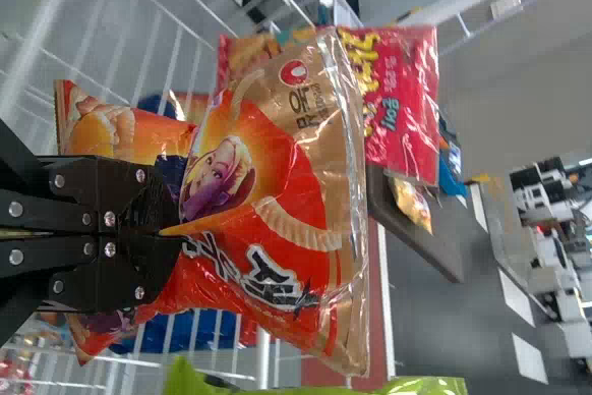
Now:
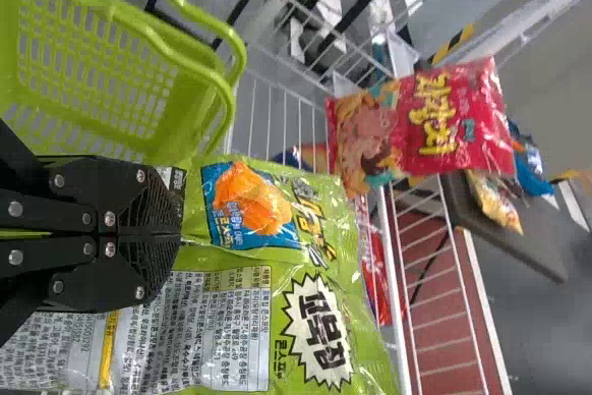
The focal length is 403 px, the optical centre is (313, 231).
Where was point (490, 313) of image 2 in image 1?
[389, 298]
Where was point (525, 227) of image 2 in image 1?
[435, 226]
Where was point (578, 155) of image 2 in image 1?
[493, 162]
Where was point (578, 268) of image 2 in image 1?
[472, 265]
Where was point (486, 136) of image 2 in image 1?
[410, 126]
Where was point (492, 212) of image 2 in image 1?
[406, 207]
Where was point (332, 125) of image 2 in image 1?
[221, 71]
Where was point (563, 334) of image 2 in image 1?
[449, 325]
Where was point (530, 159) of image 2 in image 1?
[451, 158]
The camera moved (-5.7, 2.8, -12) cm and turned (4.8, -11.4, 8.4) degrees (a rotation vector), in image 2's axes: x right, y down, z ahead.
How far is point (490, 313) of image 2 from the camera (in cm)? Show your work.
Match in image 1: (389, 298)
Lens distortion: small
Without the rotation = (389, 298) rotated by (-4.8, 11.4, -8.4) degrees = (491, 320)
Disparity in y = 320 - 313 = 7 px, too small to triangulate
Estimated depth ≈ 264.7 cm
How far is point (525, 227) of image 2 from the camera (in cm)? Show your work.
Match in image 1: (435, 226)
Lens distortion: small
Without the rotation = (435, 226) rotated by (-4.8, 11.4, -8.4) degrees = (530, 235)
Disparity in y = 235 - 227 = 8 px, too small to triangulate
Estimated depth ≈ 142.9 cm
